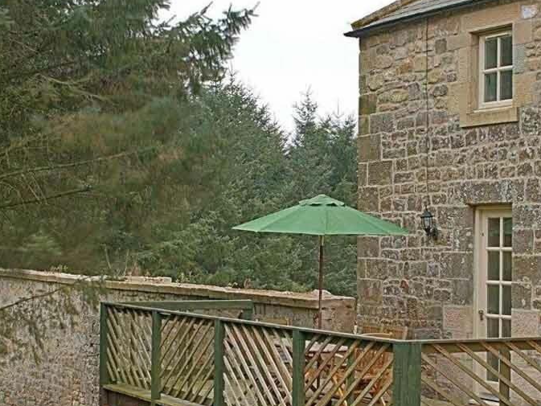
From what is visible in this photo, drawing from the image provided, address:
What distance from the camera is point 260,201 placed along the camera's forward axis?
31140mm

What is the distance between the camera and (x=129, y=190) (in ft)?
36.5

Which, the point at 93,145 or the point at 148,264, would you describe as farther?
the point at 148,264

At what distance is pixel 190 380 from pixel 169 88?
315 cm

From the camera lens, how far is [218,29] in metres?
11.7

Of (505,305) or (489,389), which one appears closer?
(489,389)

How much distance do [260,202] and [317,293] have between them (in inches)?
754

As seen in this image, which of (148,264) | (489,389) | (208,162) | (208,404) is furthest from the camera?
(148,264)

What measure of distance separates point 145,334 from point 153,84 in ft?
8.45

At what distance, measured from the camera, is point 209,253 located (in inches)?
1128

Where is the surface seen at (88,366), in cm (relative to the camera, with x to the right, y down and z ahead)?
(-245, 220, 1476)

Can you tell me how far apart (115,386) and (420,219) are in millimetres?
3623

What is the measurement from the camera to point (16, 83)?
1067cm

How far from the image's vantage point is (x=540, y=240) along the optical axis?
1009cm

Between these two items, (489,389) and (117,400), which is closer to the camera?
(489,389)

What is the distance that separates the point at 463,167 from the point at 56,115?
404 cm

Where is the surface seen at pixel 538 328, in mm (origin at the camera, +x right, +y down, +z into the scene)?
(2438, 1142, 10044)

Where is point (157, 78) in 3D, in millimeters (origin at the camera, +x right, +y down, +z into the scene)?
(-1180, -1297, 11417)

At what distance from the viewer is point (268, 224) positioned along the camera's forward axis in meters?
10.4

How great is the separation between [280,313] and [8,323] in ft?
9.88

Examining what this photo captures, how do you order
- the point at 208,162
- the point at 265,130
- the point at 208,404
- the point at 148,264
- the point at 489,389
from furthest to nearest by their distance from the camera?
the point at 265,130 > the point at 148,264 > the point at 208,162 > the point at 208,404 > the point at 489,389

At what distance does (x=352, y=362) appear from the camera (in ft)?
25.3

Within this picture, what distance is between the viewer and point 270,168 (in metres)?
33.9
